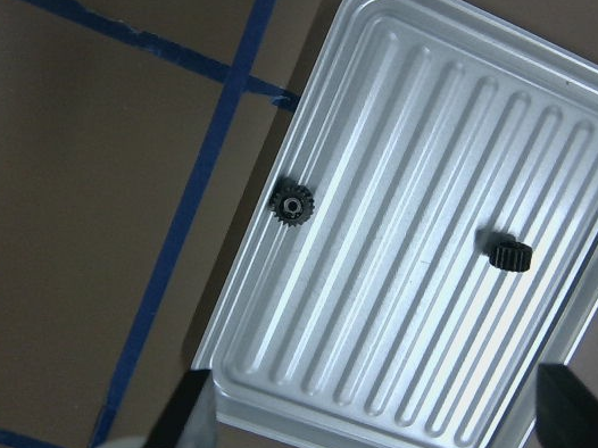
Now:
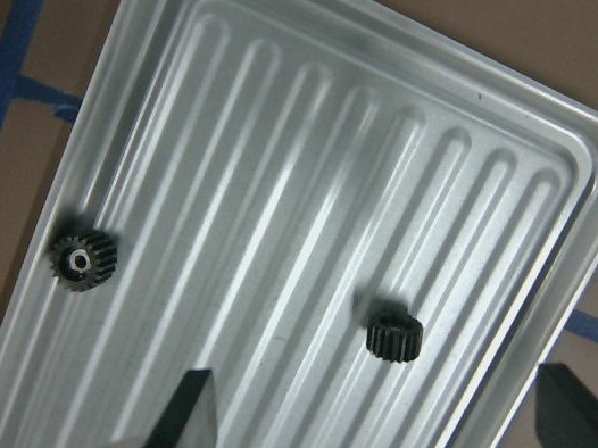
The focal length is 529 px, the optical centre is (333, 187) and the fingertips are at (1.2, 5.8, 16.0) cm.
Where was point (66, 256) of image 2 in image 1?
[283, 202]
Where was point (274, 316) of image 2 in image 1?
[420, 245]
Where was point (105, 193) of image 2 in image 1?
[306, 158]
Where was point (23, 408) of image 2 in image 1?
[238, 319]
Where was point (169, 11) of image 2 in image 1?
[355, 30]
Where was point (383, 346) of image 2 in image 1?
[506, 260]
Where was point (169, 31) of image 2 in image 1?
[356, 43]
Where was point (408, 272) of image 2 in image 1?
[517, 211]
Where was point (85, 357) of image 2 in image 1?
[286, 278]
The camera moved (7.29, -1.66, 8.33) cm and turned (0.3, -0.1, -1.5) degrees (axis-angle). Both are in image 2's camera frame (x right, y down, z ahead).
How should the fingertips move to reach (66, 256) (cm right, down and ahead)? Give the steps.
Same point in image 1: (283, 202)
Lens distortion: small
Corrected for the turn = (283, 202) rotated by (-0.3, 0.1, 1.5) degrees = (284, 203)
Disparity in x = 284 - 66 = 218 px
Pixels from centre = 284 - 333 = -49 px
Depth = (focal length * move right - pixels from centre * move ahead) / disparity = (529 * 7.29 - (-49) * 8.33) / 218 = (3856.41 - (-408.17)) / 218 = 4264.58 / 218 = 19.6 cm
Right of the camera = (x - centre x) * depth / focal length = (66 - 333) * 19.6 / 529 = -9.9 cm
Down from the camera = (y - centre y) * depth / focal length = (256 - 187) * 19.6 / 529 = 2.6 cm
Offset = (right, down, depth) - fingertips = (-9.9, 2.6, 19.6) - (1.2, 5.8, 16.0) = (-11.1, -3.2, 3.6) cm
Would the fingertips close on that exact spot? no
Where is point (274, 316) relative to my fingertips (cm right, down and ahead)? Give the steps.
Same point in image 1: (420, 245)
Lens distortion: small
Corrected for the turn = (420, 245) rotated by (-0.3, 0.1, 1.5) degrees = (419, 250)
Disparity in x = 419 - 274 = 145 px
Pixels from centre = 419 - 333 = 86 px
Depth = (focal length * move right - pixels from centre * move ahead) / disparity = (529 * 7.29 - 86 * 8.33) / 145 = (3856.41 - 716.38) / 145 = 3140.03 / 145 = 21.7 cm
Right of the camera = (x - centre x) * depth / focal length = (274 - 333) * 21.7 / 529 = -2.4 cm
Down from the camera = (y - centre y) * depth / focal length = (316 - 187) * 21.7 / 529 = 5.3 cm
Offset = (right, down, depth) - fingertips = (-2.4, 5.3, 21.7) - (1.2, 5.8, 16.0) = (-3.6, -0.5, 5.7) cm
Would the fingertips close on that exact spot? no
